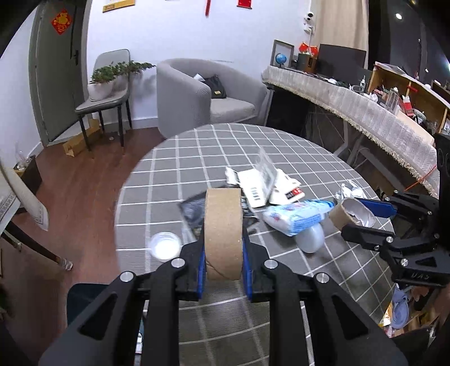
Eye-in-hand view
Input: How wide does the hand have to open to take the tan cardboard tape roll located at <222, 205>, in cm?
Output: Roughly 2.0 cm.
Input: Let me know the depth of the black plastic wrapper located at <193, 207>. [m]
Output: Roughly 0.171 m.
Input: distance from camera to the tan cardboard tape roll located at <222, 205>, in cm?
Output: Roughly 9.5 cm.
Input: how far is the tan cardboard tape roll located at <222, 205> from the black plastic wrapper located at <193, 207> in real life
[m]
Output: Roughly 0.082 m.
